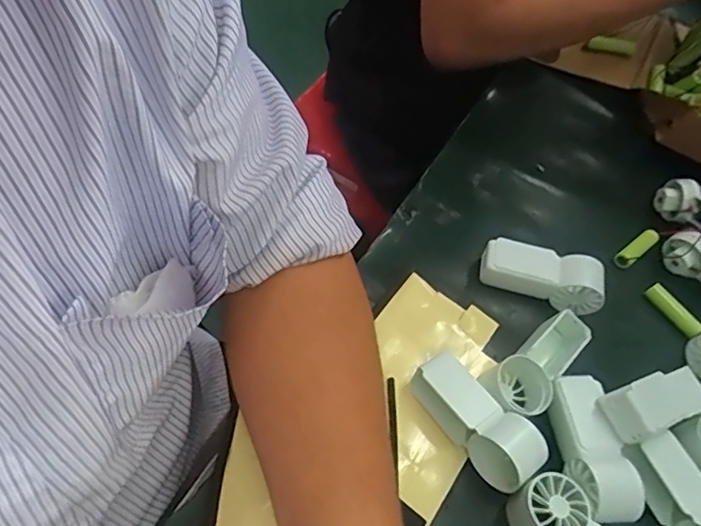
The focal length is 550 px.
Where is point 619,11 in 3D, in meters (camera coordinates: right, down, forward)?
(0.246, -0.230, 0.519)

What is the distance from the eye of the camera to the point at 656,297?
1.552 feet

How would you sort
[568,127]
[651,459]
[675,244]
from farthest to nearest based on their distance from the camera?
[568,127], [675,244], [651,459]

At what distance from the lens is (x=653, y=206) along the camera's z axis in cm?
53.4

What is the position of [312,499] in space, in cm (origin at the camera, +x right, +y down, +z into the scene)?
(-1.7, 10.4, 24.3)

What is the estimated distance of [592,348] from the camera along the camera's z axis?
1.599 ft

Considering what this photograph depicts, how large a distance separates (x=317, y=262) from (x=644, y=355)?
1.038 ft

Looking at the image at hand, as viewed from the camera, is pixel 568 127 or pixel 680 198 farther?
pixel 568 127

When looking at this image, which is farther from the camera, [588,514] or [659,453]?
[659,453]

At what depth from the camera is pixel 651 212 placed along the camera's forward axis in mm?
530

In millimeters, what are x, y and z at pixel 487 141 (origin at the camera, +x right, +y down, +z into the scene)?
(135, -120, 555)

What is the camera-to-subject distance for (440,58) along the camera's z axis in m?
0.554

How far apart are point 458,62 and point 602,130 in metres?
0.180

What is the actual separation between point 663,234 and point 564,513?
0.952 ft

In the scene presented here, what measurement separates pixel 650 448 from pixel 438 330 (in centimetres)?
15.7

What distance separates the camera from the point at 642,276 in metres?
0.483

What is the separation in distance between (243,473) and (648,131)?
530 mm

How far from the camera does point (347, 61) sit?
856 mm

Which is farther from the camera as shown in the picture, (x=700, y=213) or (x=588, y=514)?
(x=700, y=213)

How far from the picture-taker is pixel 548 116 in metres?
0.613

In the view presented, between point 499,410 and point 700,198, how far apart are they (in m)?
0.294

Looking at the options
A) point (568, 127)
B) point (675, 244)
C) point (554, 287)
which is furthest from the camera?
point (568, 127)

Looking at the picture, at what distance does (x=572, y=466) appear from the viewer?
0.362 m
